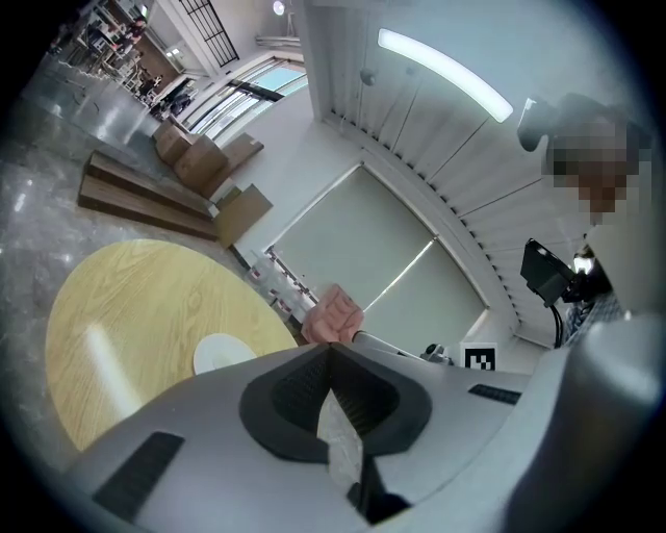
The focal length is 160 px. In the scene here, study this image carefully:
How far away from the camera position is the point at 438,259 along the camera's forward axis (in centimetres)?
223.9

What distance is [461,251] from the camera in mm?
2056

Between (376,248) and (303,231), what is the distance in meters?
1.115

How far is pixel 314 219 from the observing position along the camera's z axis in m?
2.313

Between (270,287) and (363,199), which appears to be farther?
(363,199)

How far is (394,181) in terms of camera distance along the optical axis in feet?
7.154

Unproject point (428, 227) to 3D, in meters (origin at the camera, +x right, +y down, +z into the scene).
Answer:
(1.589, -0.652, 2.253)

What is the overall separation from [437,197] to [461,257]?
3.346 ft

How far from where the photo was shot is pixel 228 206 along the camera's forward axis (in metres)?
2.185

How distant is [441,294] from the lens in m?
2.220

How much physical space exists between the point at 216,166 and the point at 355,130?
7.462 ft

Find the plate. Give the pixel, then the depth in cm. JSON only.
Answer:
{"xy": [223, 352], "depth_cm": 26.0}

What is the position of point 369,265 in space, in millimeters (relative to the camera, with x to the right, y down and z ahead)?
(597, -28, 2275)

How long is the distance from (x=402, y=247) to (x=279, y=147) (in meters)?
2.630

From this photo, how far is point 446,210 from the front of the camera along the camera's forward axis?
196.5 cm

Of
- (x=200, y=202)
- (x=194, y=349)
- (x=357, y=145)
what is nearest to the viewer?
(x=194, y=349)

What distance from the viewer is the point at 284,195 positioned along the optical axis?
221.9cm

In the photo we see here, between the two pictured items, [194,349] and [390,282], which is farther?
[390,282]

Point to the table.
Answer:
[125, 323]
